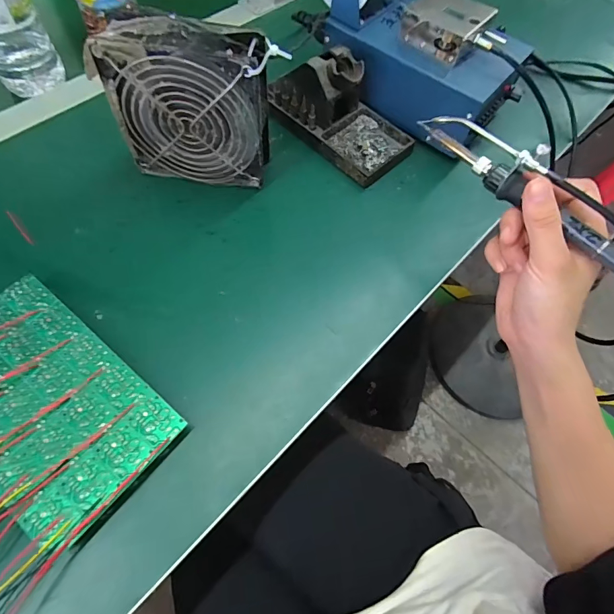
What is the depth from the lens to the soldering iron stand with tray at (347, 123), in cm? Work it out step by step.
Edges: (301, 64), (376, 181)
True span across the view: about 13.6 cm
Apparent span = sqrt((376 - 301)^2 + (181 - 64)^2) = 139 px
Focal length: about 390 px
Depth = focal length * true span / apparent span = 390 * 13.6 / 139 = 38.2 cm
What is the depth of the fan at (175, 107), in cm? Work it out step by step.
Edges: (84, 71), (268, 111)
True span across the view: about 15.8 cm
Apparent span = sqrt((268 - 84)^2 + (111 - 71)^2) = 188 px
Depth = focal length * true span / apparent span = 390 * 15.8 / 188 = 32.8 cm
